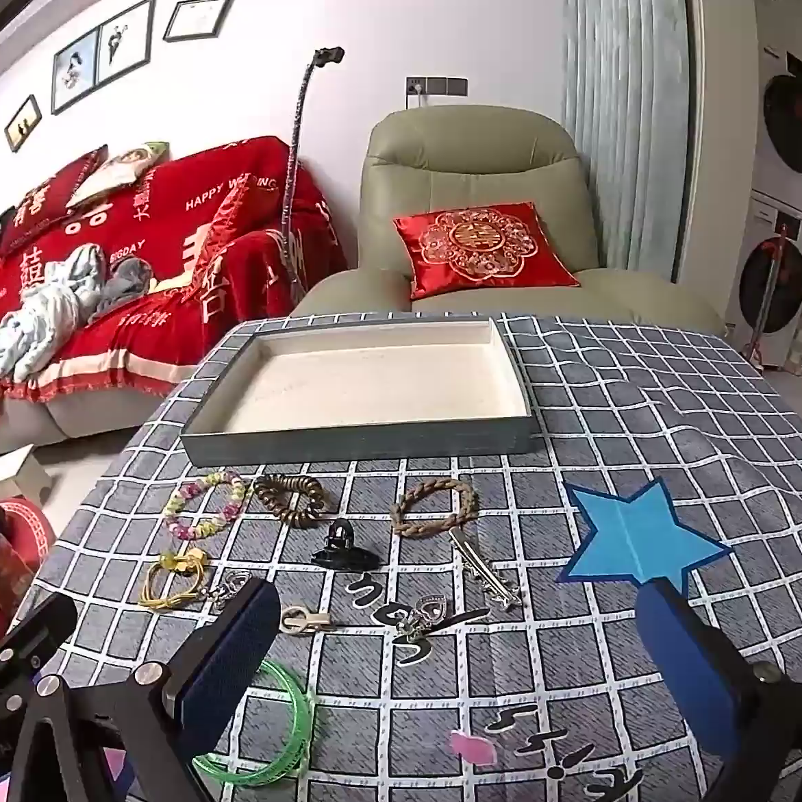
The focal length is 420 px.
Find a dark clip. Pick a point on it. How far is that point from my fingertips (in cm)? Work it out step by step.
Where the fingertips would meet: pixel (459, 579), depth ≈ 12.9 cm
Dark clip: pixel (339, 556), depth ≈ 24.2 cm
Forward = object depth − fingertip depth = 24.2 − 12.9 = 11.3 cm
Right of the fingertips ≈ -7.1 cm
Down from the fingertips ≈ 1.9 cm
Distance = √(forward² + right² + down²) = √(11.3² + (-7.1)² + 1.9²) = 13.5 cm
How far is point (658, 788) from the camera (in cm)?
14.0
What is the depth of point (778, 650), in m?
0.188
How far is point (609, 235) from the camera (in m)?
1.227
